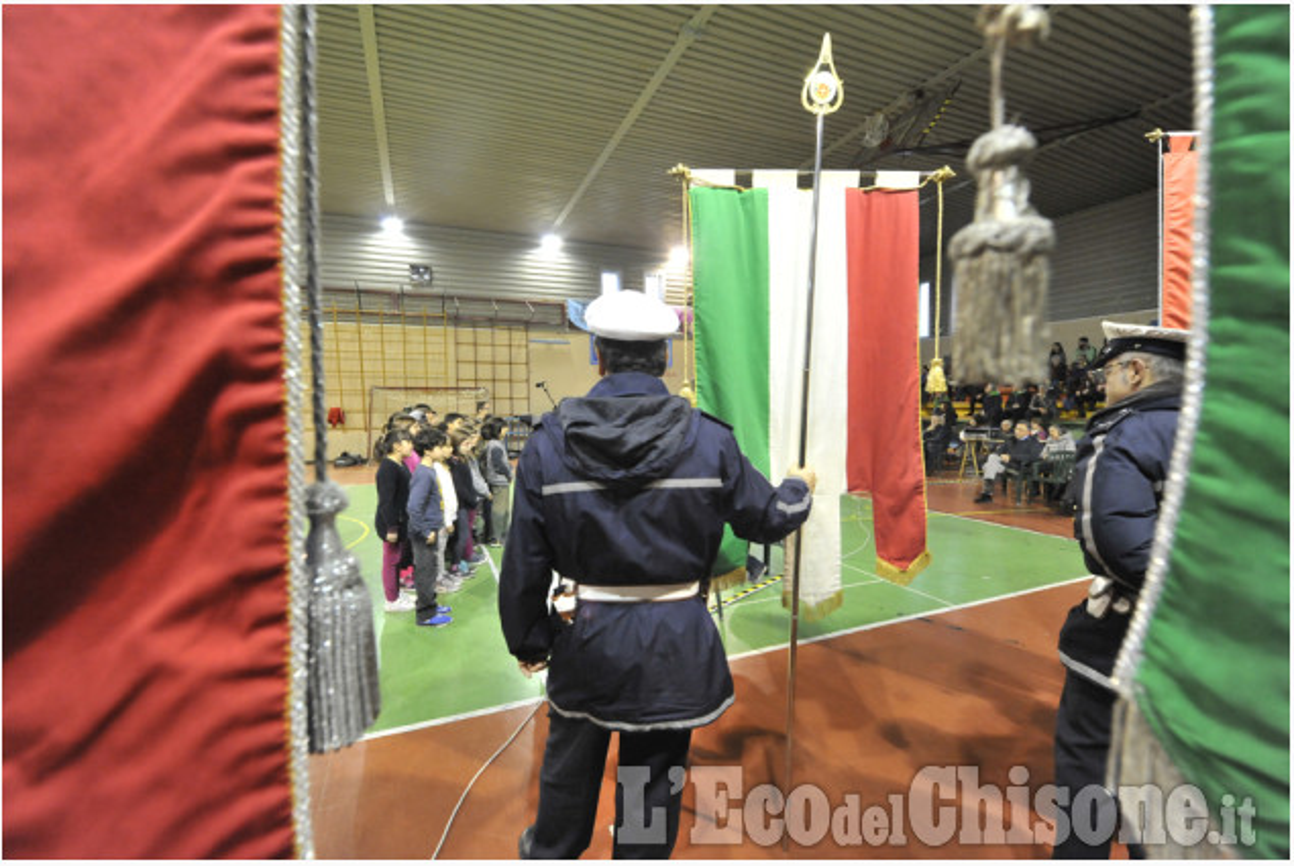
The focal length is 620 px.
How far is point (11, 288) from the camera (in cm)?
77.3
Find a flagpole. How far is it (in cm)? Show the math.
Position in the image: (820, 106)
Opposite edges: (783, 846), (826, 33)
Size in pixels = √((826 - 783)² + (846 - 33)²) = 814 px
True size ≈ 256.9 cm
Distance = focal length × true size / size in pixels = 620 × 256.9 / 814 = 195.7 cm
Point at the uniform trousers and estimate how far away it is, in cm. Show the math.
Position in the image: (1085, 773)
Opposite edges: (1079, 675), (1089, 858)
Size in pixels = √((1089 - 1079)² + (858 - 675)²) = 183 px
True size ≈ 50.1 cm
Distance = focal length × true size / size in pixels = 620 × 50.1 / 183 = 169.7 cm
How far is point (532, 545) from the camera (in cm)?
156.7
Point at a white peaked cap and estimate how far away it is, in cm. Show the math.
Position in the image: (630, 316)
Opposite edges: (585, 312), (677, 320)
Size in pixels = √((677 - 585)² + (320 - 312)²) = 92 px
True size ≈ 23.5 cm
Distance = focal length × true size / size in pixels = 620 × 23.5 / 92 = 158.4 cm
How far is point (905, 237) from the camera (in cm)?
234.8
